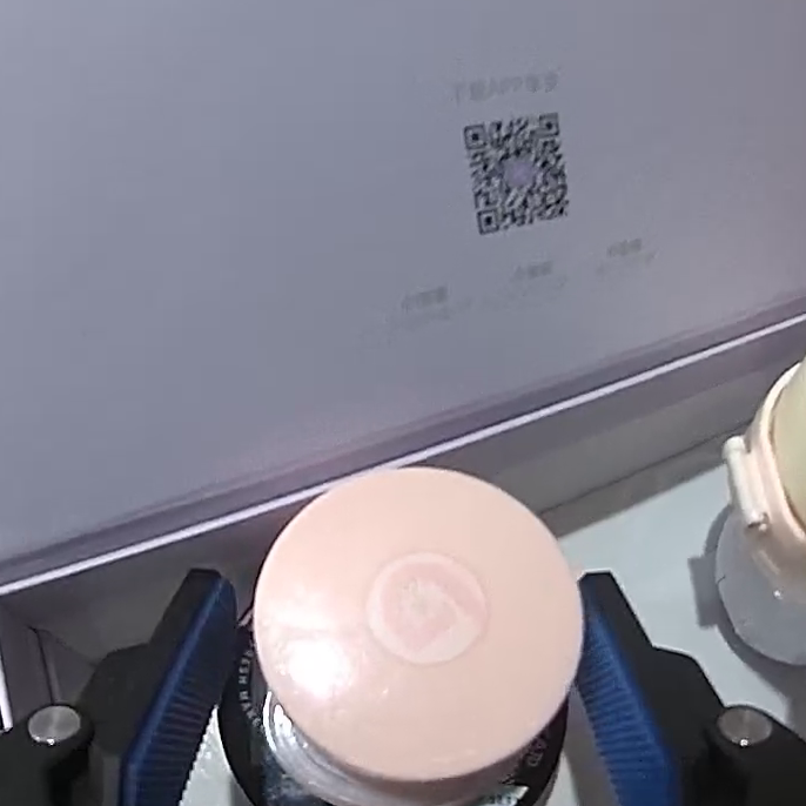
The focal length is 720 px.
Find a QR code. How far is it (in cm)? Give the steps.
Position in the image: (521, 186)
Edge pixels: (510, 119), (525, 225)
Apparent size = sqrt((525 - 510)^2 + (225 - 119)^2) = 107 px
Actual size: about 1.8 cm
Depth = focal length * actual size / apparent size = 720 * 1.8 / 107 = 12.1 cm
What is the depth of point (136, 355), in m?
0.10
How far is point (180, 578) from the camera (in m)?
0.13
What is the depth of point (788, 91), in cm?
13.4
